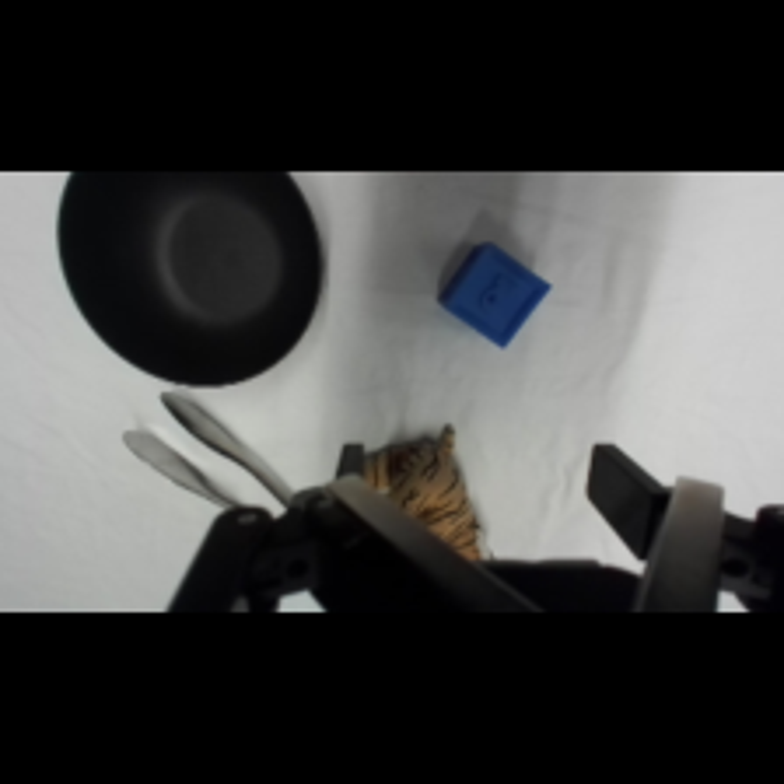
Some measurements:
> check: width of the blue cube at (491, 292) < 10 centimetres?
yes
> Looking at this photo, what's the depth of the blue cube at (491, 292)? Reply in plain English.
The distance between the lens and the blue cube at (491, 292) is 30.5 centimetres.
